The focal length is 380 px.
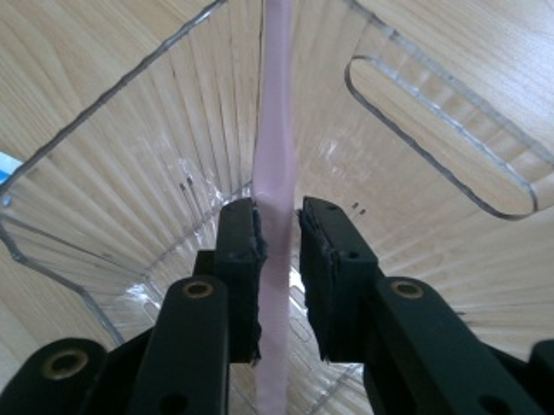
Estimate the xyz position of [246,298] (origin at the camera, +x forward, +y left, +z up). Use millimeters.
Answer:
(75, 6, -18)

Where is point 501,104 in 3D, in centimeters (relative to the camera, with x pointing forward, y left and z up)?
(22.1, -12.5, 5.8)

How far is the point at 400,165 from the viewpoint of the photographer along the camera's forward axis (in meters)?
0.204

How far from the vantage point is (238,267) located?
0.239 feet

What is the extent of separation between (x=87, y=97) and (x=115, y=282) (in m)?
0.105

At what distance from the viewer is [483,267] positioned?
190 mm

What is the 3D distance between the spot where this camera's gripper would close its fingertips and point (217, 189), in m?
0.067

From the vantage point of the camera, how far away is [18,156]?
0.613 feet

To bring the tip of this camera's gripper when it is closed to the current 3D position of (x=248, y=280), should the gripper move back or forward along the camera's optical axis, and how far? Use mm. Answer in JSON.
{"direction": "back", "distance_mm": 39}

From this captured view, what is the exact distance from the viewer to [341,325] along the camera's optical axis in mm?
77

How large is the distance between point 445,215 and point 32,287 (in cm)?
20.5

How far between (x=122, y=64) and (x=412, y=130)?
0.168 meters

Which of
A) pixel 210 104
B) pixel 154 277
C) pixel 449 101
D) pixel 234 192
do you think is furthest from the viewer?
pixel 449 101

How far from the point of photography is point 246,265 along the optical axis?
7.3 centimetres

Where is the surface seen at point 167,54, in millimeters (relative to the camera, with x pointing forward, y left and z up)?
(84, 25, 35)

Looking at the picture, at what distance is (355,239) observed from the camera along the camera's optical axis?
82mm

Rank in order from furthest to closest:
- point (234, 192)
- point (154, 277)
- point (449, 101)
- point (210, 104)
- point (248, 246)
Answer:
point (449, 101), point (234, 192), point (154, 277), point (210, 104), point (248, 246)

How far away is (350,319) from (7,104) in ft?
0.713

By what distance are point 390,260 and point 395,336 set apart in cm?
13.1

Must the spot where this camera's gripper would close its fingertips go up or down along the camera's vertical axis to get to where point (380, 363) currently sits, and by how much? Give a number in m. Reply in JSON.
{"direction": "down", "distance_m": 0.022}

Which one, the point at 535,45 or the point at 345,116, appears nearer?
the point at 345,116

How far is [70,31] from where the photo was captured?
21.3cm

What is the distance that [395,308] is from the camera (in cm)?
6.5

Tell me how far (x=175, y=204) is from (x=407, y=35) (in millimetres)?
176

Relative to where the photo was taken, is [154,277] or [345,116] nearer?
[154,277]

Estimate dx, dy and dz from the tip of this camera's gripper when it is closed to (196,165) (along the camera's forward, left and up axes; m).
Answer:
(0.026, 0.029, 0.022)

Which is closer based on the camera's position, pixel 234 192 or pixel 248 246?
pixel 248 246
